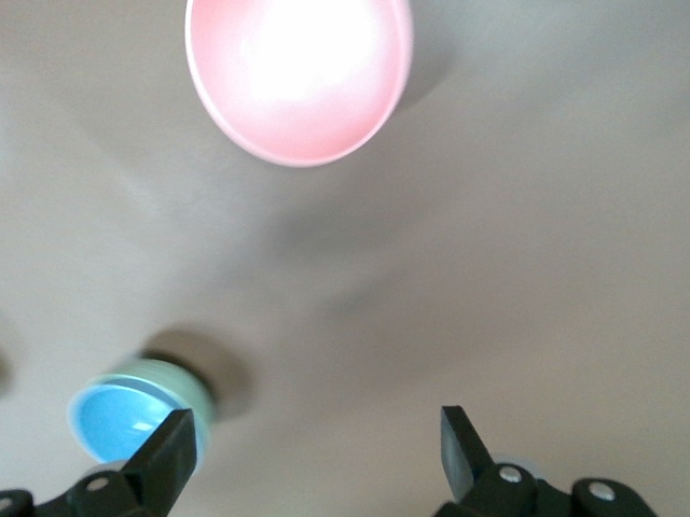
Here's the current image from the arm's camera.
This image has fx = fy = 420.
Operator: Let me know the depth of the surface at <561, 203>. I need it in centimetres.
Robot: It's 31.5 centimeters away.
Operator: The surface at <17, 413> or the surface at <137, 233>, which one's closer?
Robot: Should be the surface at <137, 233>.
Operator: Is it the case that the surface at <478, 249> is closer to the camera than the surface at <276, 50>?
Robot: no
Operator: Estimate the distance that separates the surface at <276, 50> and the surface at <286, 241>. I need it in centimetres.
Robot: I get 15.6 centimeters.
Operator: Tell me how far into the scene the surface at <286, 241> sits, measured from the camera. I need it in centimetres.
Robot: About 37.7 centimeters from the camera.
